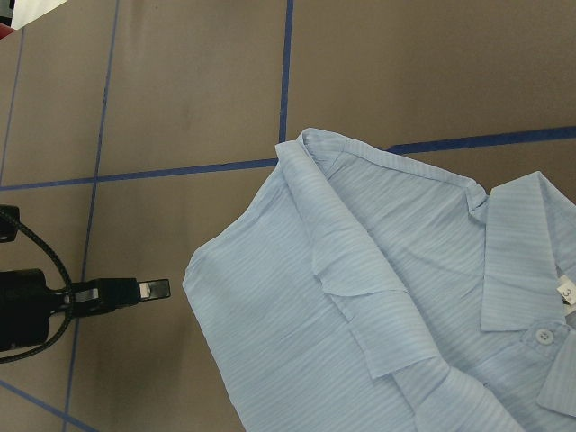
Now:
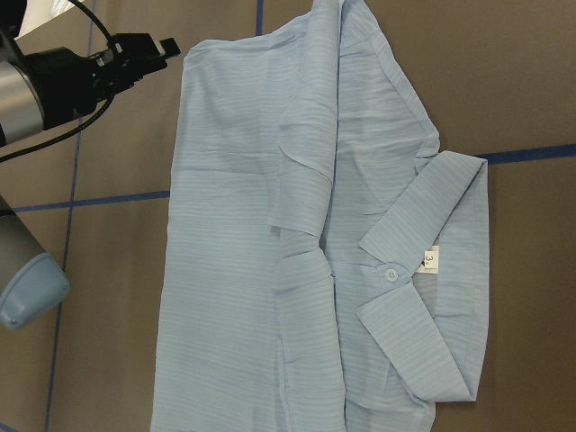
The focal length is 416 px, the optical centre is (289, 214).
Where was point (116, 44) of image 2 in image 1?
moved
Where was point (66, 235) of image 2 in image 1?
[90, 210]
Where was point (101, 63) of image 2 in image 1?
moved
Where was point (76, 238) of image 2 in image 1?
[100, 212]
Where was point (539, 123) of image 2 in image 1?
out of view
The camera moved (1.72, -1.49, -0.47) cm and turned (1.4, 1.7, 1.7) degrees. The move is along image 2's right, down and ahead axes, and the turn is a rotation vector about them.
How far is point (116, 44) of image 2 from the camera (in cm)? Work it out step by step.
Match in image 1: it moved, so can't triangulate
Depth ≈ 41.1 cm
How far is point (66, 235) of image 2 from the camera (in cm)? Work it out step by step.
Match in image 1: (90, 210)
Lens distortion: small
With the camera's turn undone = (90, 210) rotated by (-1.4, -1.7, -1.7) degrees = (75, 226)
Shift in x = 75 - 66 = 9 px, too small to triangulate
Depth ≈ 70.3 cm
